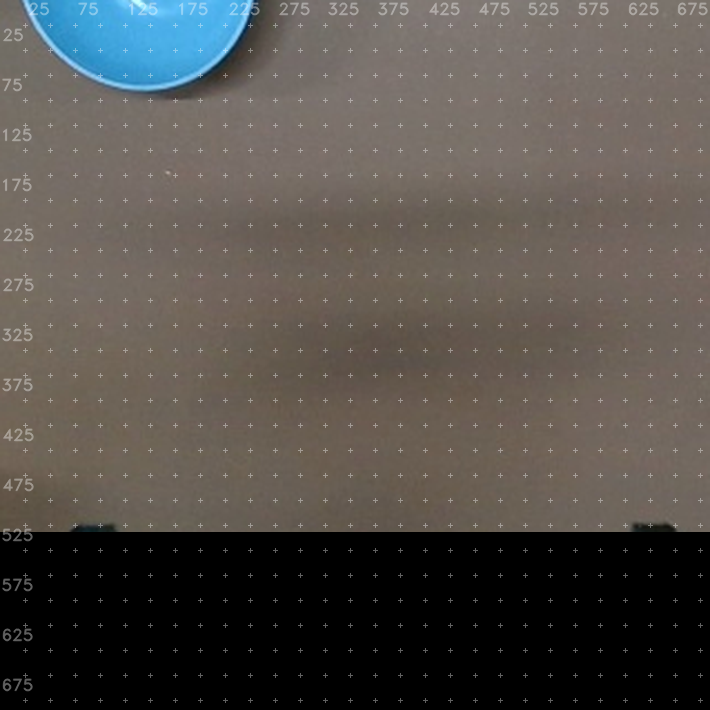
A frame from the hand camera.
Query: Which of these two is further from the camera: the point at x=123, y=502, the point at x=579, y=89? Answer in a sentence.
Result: The point at x=123, y=502 is more distant.
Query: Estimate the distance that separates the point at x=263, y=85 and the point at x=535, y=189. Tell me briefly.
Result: roughly 19 cm
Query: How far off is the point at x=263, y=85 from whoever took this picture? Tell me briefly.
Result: 55 cm from the camera.
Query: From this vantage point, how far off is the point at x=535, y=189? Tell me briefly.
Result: Roughly 55 cm.
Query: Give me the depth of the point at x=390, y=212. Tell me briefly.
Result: 57 cm.
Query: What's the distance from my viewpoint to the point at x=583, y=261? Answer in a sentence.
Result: The depth is 56 cm.
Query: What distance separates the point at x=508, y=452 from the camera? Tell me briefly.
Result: Approximately 61 cm.
